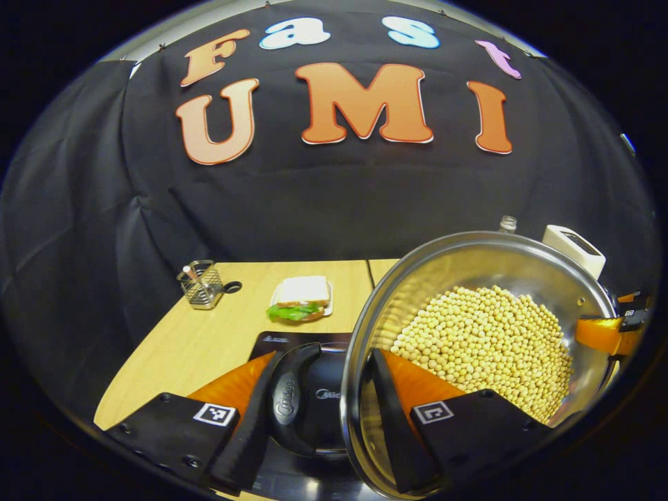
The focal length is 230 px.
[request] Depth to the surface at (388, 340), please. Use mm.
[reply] The camera is 163 mm from the surface at (388, 340).
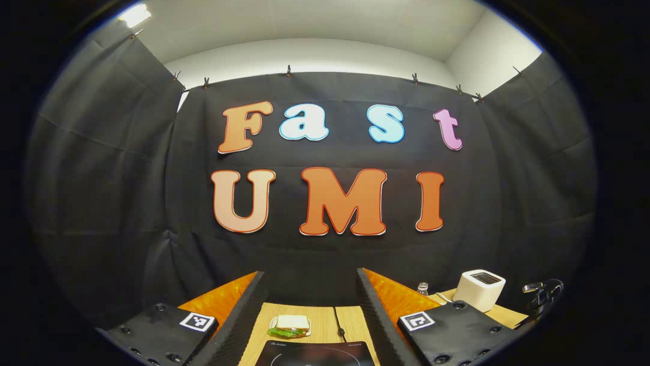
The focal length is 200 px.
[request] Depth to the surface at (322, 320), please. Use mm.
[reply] The camera is 538 mm from the surface at (322, 320).
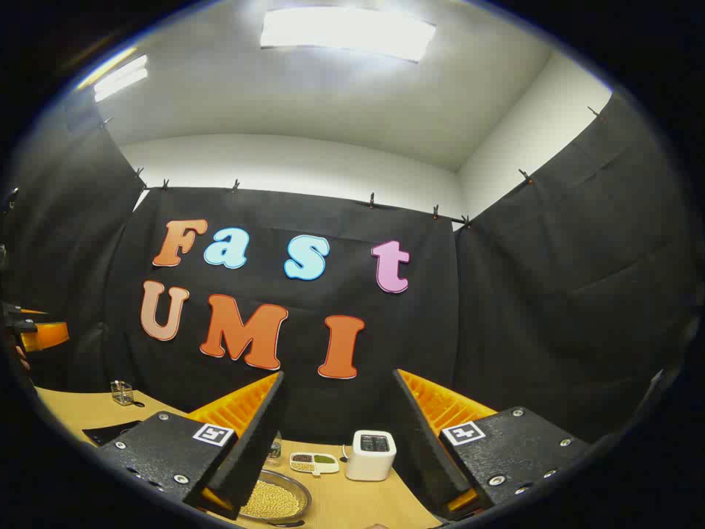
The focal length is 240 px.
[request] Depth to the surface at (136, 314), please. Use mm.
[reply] The camera is 760 mm from the surface at (136, 314).
